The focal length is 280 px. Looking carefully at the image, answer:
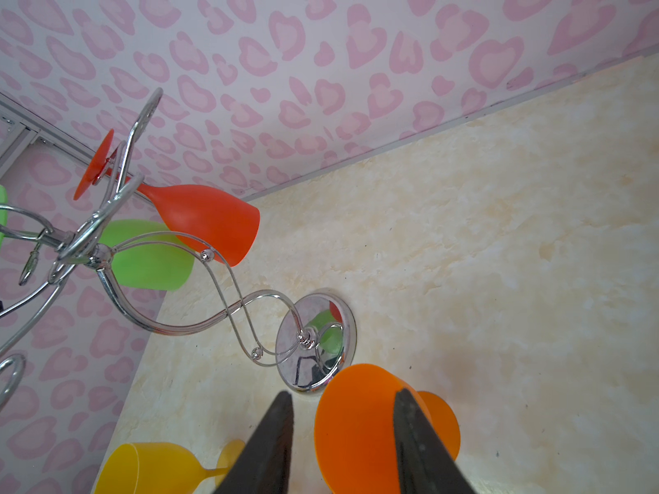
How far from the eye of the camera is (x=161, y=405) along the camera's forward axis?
1.964ft

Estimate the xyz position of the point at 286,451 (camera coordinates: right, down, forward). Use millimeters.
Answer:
(-13, 58, 84)

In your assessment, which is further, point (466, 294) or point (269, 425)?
point (466, 294)

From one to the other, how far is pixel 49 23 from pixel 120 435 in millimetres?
760

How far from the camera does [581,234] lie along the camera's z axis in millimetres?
308

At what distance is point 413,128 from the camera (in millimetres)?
535

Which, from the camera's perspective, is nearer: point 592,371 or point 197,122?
point 592,371

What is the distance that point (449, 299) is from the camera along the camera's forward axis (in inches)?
14.18

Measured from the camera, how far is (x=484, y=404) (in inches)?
11.55

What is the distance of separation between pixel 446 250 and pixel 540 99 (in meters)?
0.26

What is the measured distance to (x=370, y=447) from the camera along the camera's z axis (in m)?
0.20

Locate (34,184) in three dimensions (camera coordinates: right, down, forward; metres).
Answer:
(-0.676, -0.135, 0.664)

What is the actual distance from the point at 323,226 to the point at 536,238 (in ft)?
1.14

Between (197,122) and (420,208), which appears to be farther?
(197,122)

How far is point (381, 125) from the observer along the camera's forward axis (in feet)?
1.78

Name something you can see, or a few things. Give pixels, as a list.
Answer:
- red wine glass (207, 222)

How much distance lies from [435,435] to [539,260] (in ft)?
1.11

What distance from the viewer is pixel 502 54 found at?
40.4 cm
